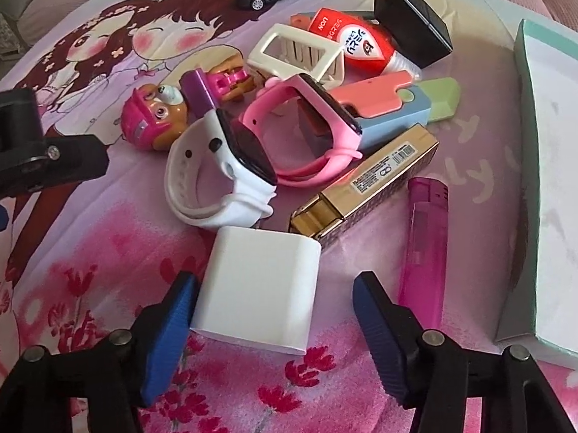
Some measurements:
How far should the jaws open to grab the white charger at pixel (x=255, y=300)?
4cm
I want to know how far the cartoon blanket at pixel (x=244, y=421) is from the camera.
10cm
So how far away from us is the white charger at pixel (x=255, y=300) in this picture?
10cm
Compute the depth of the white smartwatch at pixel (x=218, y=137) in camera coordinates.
12cm
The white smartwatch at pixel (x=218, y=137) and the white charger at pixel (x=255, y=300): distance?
6cm
